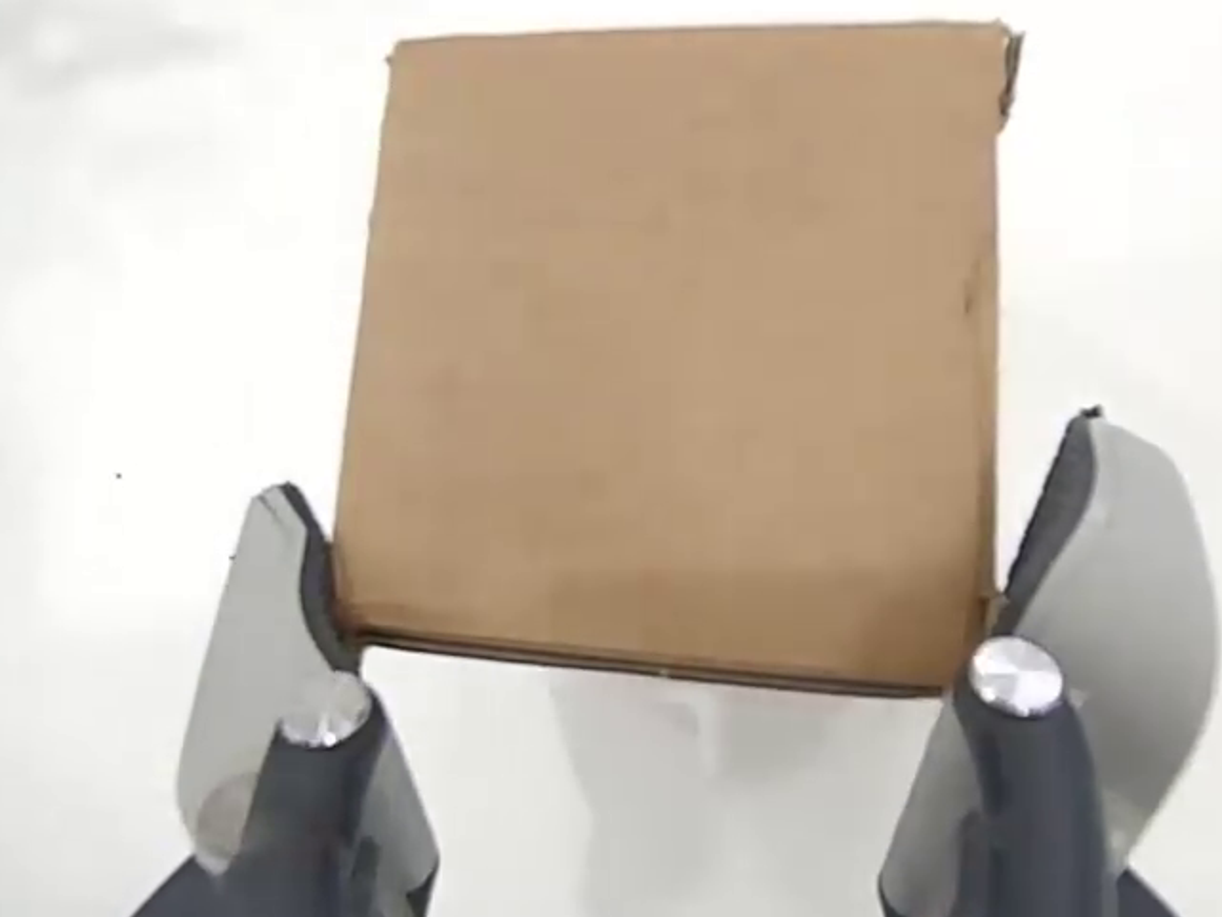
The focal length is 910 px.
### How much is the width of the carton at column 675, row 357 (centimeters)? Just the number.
7.7

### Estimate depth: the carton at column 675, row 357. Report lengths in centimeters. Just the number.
10.5

